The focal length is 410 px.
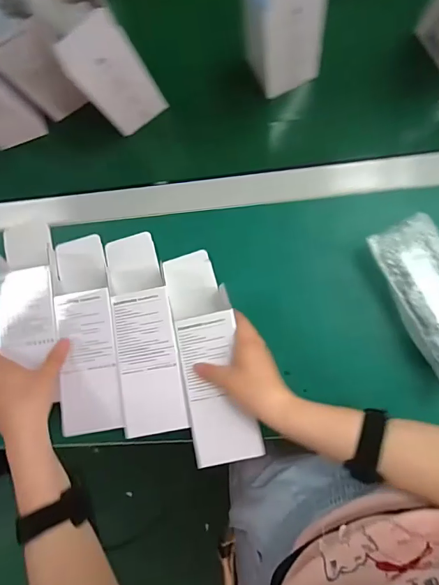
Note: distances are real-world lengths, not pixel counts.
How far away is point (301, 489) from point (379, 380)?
0.611 feet

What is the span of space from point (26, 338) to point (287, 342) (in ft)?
1.14

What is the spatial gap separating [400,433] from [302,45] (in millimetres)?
418

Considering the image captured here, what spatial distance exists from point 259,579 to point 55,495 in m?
0.22

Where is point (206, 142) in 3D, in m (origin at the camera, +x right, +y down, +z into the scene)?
(-0.025, -0.307, 0.824)

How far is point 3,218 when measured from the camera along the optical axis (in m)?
0.92

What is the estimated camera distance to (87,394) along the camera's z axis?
474 millimetres

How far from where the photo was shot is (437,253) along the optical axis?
444 millimetres

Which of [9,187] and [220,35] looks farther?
[9,187]

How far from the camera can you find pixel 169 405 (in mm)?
464

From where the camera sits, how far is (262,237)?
23.57 inches

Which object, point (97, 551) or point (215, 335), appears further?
point (215, 335)

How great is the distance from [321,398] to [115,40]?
0.51 meters

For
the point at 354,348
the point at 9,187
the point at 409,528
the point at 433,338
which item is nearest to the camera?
the point at 409,528

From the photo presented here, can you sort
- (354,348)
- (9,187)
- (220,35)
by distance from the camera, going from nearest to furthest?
(354,348)
(220,35)
(9,187)

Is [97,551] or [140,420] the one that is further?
[140,420]

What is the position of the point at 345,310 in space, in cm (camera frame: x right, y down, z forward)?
(17.9, 2.6, 58.0)

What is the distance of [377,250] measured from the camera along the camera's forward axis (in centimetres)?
46.2

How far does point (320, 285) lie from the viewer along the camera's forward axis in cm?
59.1

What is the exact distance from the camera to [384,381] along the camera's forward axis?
555mm

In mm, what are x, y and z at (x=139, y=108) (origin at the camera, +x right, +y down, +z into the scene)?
(-100, -232, 506)

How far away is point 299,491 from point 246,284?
278 mm

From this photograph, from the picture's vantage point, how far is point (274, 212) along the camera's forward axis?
592mm
